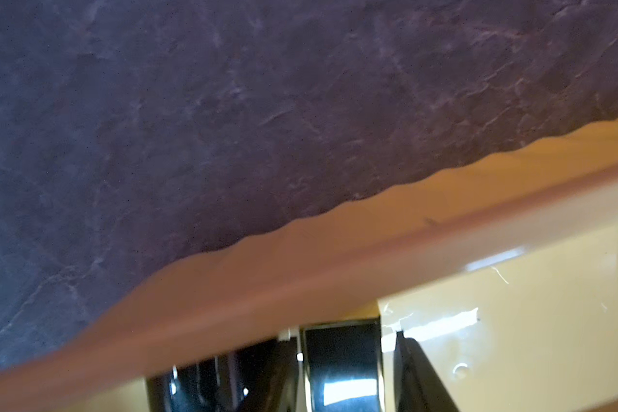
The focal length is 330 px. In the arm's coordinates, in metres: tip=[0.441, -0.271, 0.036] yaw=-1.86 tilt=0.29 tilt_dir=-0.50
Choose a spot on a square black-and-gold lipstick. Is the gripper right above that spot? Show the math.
Square black-and-gold lipstick: pixel (343, 381)
Spot straight below the gripper: (346, 355)
Gap right in the picture ≈ -0.001 m
Gap up in the picture ≈ -0.003 m
Picture right, in the arm's axes = (cos(yaw), sin(yaw)) = (cos(-1.86), sin(-1.86)) = (-0.285, -0.958)
Picture up, in the arm's axes = (-sin(yaw), cos(yaw)) = (0.958, -0.285)
Move = gap right · picture right + gap up · picture up = -0.001 · (-0.285, -0.958) + (-0.003) · (0.958, -0.285) = (-0.003, 0.002) m
Target = tip + move = (0.441, -0.271) + (-0.003, 0.002) = (0.438, -0.269) m
Length of the move = √((-0.003)² + 0.002²) = 0.004 m
Lined up (within 0.02 m)? 0.004 < 0.02, so yes
